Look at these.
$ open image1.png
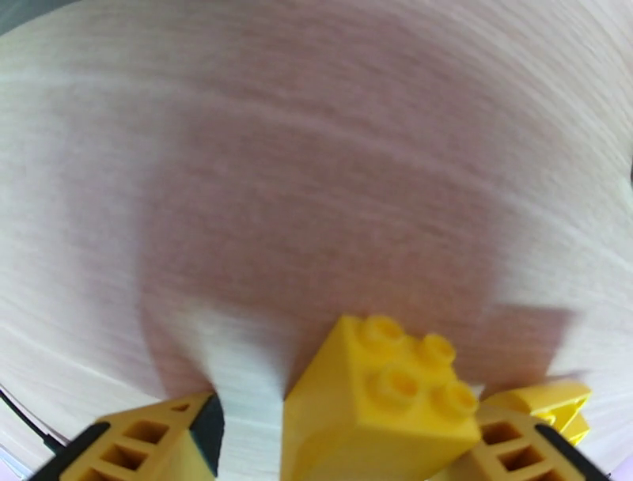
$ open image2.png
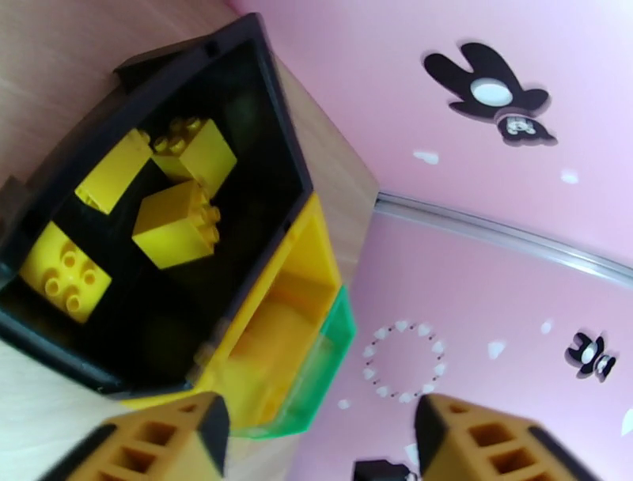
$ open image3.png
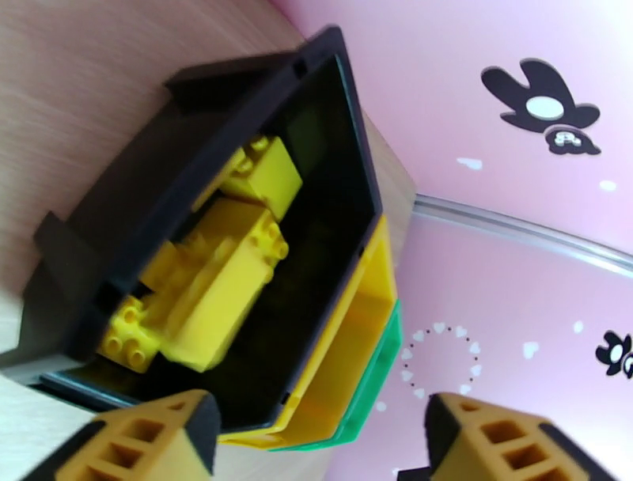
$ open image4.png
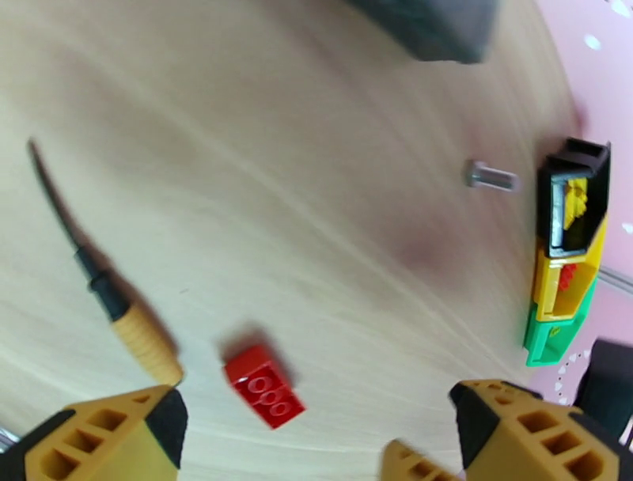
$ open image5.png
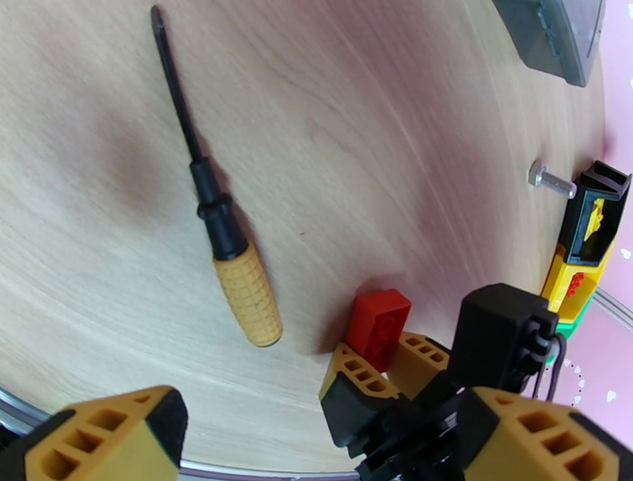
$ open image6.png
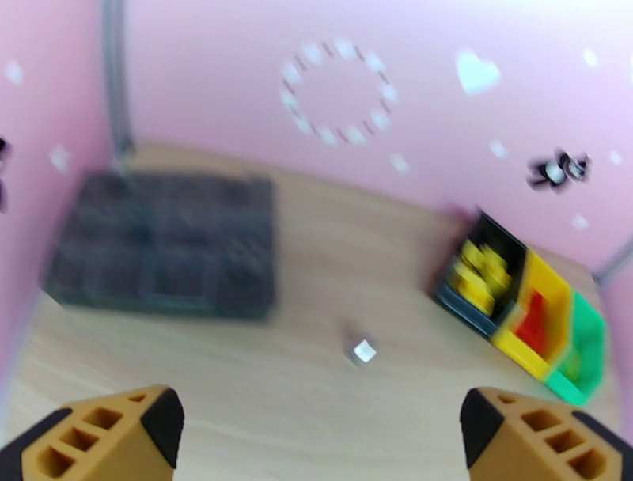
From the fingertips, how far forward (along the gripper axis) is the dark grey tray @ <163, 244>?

0.256 m

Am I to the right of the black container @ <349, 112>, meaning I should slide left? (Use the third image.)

no

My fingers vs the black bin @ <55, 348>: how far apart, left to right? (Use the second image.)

left by 0.119 m

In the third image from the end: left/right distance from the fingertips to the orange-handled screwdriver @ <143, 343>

left by 0.097 m

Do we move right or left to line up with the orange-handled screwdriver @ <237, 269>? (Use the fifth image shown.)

left

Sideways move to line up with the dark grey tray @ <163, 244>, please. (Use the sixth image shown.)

left by 0.179 m

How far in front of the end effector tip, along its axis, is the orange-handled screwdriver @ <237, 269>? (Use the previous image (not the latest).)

0.060 m

